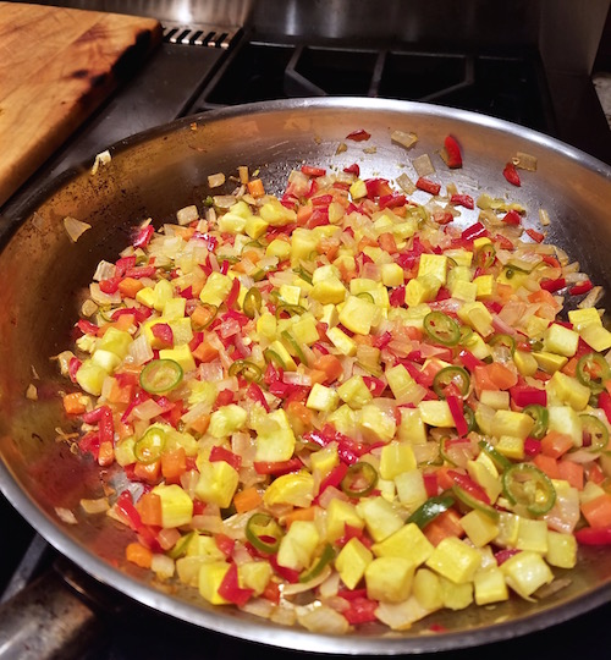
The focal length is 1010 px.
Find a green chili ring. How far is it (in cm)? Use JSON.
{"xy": [528, 488], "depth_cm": 33.1}
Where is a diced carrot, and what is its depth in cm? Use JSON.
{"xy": [444, 527], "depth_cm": 32.2}
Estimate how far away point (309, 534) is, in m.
0.316
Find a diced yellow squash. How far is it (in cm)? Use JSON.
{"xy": [406, 545], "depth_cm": 31.1}
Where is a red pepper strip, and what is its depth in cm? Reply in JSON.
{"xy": [278, 467], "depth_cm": 34.2}
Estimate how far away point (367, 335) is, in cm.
38.6
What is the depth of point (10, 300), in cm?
37.4
